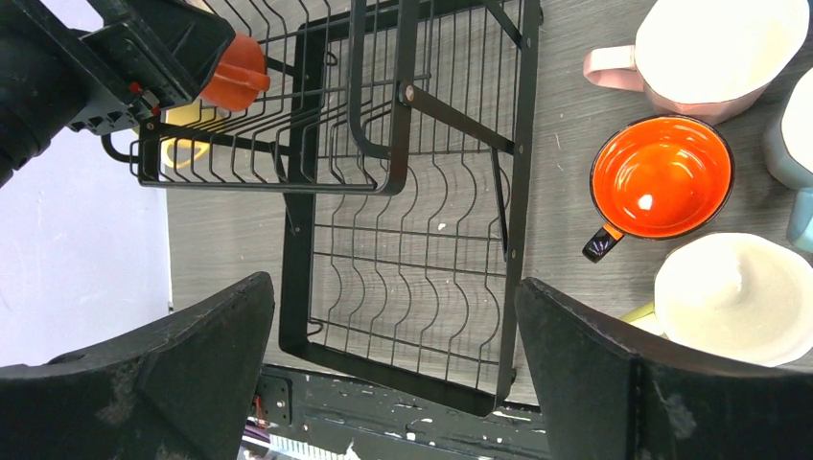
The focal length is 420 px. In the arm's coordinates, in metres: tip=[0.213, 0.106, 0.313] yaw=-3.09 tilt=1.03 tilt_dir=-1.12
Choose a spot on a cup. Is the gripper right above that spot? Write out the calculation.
Cup: pixel (715, 47)
Spot straight below the gripper: (568, 262)
Error right in the image ≈ 0.112 m
Error up in the image ≈ 0.135 m
Image right, in the arm's axes = (cos(yaw), sin(yaw)) = (cos(-3.09), sin(-3.09)) = (-0.999, -0.052)
Image up, in the arm's axes = (-sin(yaw), cos(yaw)) = (0.052, -0.999)
Move = error right * image right + error up * image up = 0.112 * (-0.999, -0.052) + 0.135 * (0.052, -0.999) = (-0.105, -0.141) m
Goal = tip + move = (0.213, 0.106) + (-0.105, -0.141) = (0.108, -0.035) m
Distance to move = sqrt((-0.105)^2 + (-0.141)^2) = 0.176 m
Lined up (within 0.02 m)? 0.176 >= 0.02, so no
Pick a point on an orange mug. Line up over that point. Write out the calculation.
Orange mug: pixel (662, 174)
Spot straight below the gripper: (568, 262)
Error right in the image ≈ 0.081 m
Error up in the image ≈ 0.076 m
Image right, in the arm's axes = (cos(yaw), sin(yaw)) = (cos(-3.09), sin(-3.09)) = (-0.999, -0.052)
Image up, in the arm's axes = (-sin(yaw), cos(yaw)) = (0.052, -0.999)
Move = error right * image right + error up * image up = 0.081 * (-0.999, -0.052) + 0.076 * (0.052, -0.999) = (-0.077, -0.080) m
Goal = tip + move = (0.213, 0.106) + (-0.077, -0.080) = (0.136, 0.026) m
Distance to move = sqrt((-0.077)^2 + (-0.080)^2) = 0.111 m
Already lined up (within 0.02 m)? 0.111 >= 0.02, so no
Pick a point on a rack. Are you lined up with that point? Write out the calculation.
Rack: pixel (377, 259)
Spot straight below the gripper: (568, 262)
Error right in the image ≈ -0.214 m
Error up in the image ≈ 0.001 m
Image right, in the arm's axes = (cos(yaw), sin(yaw)) = (cos(-3.09), sin(-3.09)) = (-0.999, -0.052)
Image up, in the arm's axes = (-sin(yaw), cos(yaw)) = (0.052, -0.999)
Move = error right * image right + error up * image up = -0.214 * (-0.999, -0.052) + 0.001 * (0.052, -0.999) = (0.214, 0.010) m
Goal = tip + move = (0.213, 0.106) + (0.214, 0.010) = (0.427, 0.116) m
Distance to move = sqrt(0.214^2 + 0.010^2) = 0.214 m
Lined up (within 0.02 m)? 0.214 >= 0.02, so no
